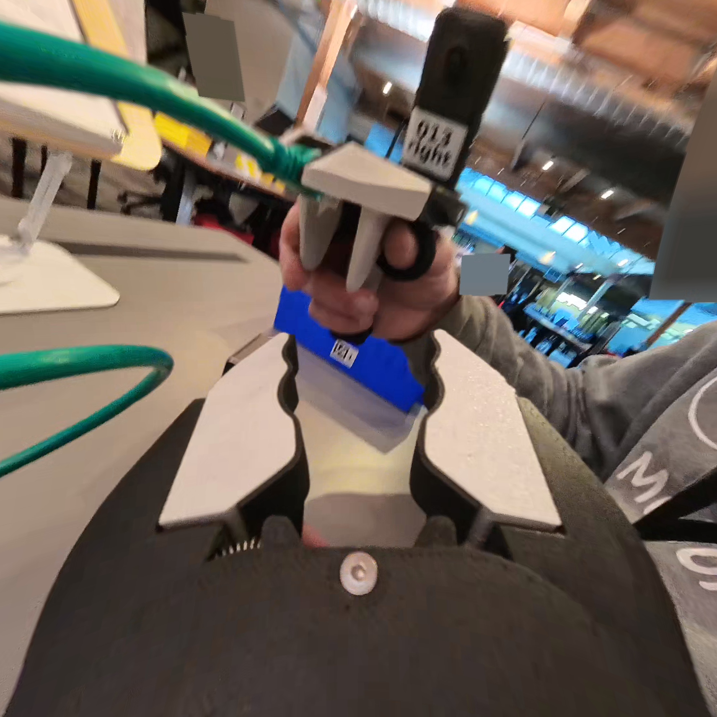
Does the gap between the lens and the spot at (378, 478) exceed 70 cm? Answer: no
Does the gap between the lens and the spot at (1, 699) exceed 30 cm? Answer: no
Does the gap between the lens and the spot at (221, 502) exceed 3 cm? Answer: yes
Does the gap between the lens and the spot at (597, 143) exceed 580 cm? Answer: no
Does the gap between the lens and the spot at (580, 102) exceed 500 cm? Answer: no
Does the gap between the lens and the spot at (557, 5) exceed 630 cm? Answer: no
